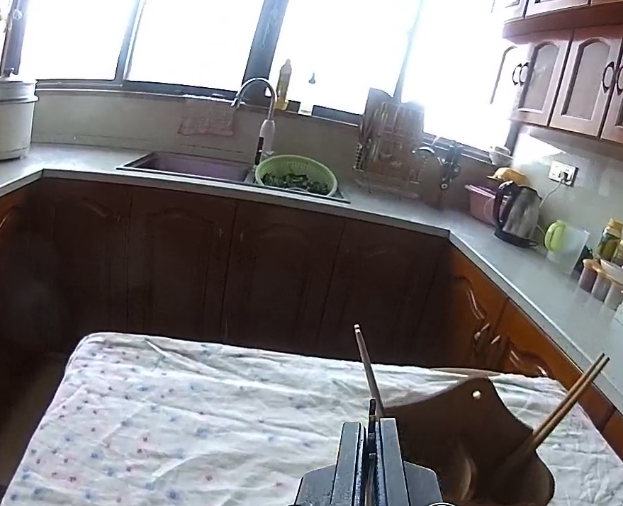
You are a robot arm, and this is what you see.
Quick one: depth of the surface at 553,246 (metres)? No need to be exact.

About 1.3 m

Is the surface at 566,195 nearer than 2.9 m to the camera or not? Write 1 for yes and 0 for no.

1

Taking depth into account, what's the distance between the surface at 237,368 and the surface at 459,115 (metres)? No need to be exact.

About 1.9 m

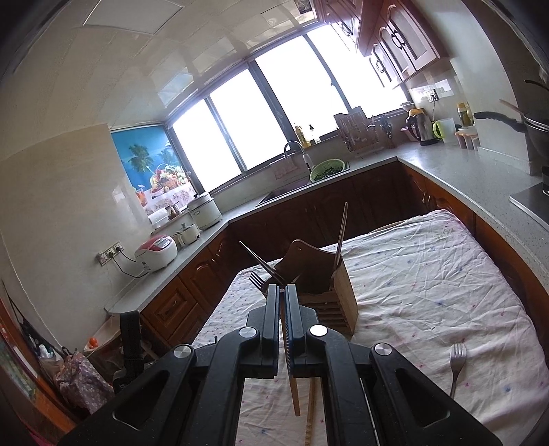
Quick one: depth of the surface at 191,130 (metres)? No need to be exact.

About 2.2 m

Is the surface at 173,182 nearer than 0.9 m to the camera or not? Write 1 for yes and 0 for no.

0

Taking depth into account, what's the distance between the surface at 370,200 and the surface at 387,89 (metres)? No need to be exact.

About 1.0 m

